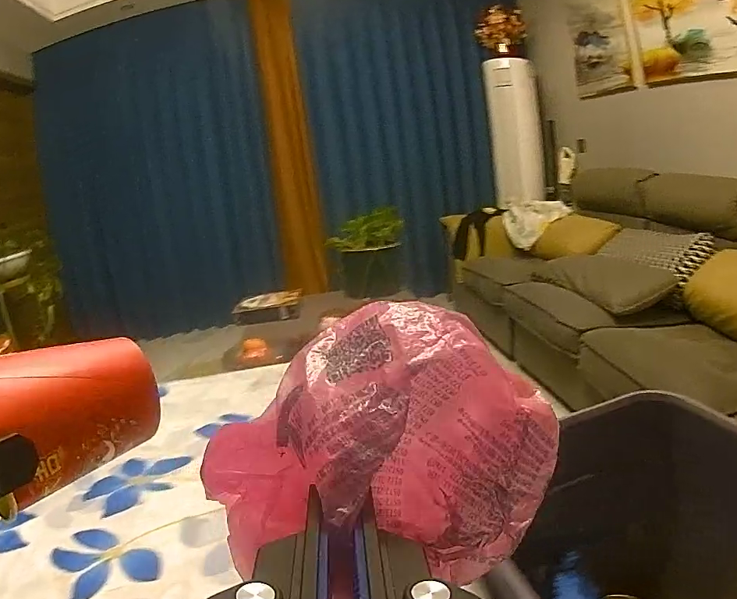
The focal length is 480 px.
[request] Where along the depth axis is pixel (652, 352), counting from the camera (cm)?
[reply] roughly 119.9 cm
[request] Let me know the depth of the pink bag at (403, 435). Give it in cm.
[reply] roughly 10.3 cm
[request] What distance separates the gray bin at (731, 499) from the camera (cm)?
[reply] roughly 26.6 cm
